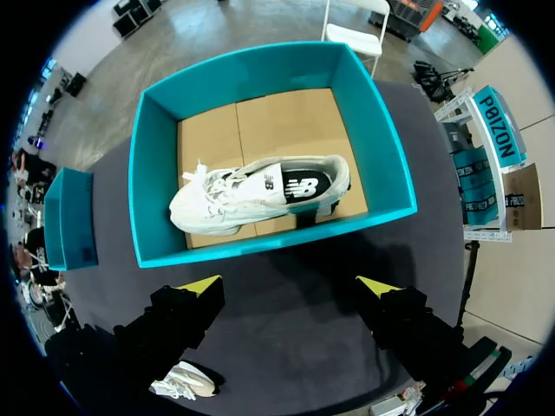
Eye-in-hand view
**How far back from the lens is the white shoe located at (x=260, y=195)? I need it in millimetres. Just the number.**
217

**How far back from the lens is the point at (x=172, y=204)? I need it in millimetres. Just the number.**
256

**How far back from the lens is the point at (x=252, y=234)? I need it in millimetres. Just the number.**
318

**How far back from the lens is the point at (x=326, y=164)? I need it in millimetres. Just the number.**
235

